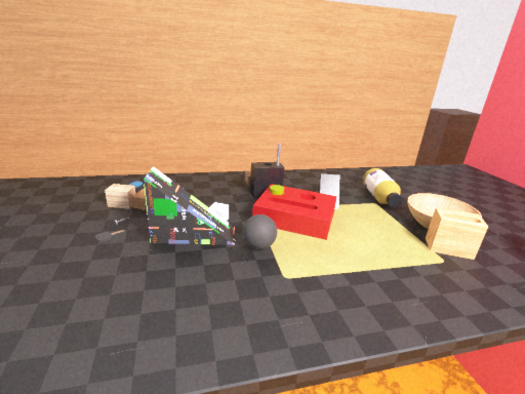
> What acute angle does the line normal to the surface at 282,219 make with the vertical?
90 deg
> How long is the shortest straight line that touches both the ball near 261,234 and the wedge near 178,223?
2.1 centimetres
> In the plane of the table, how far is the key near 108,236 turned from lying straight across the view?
40 deg
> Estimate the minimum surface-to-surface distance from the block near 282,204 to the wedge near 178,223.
3.5 centimetres
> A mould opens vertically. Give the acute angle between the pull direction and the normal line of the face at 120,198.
90 deg
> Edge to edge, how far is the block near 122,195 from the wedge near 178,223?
9.4 centimetres
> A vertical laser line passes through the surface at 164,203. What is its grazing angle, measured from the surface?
0 deg
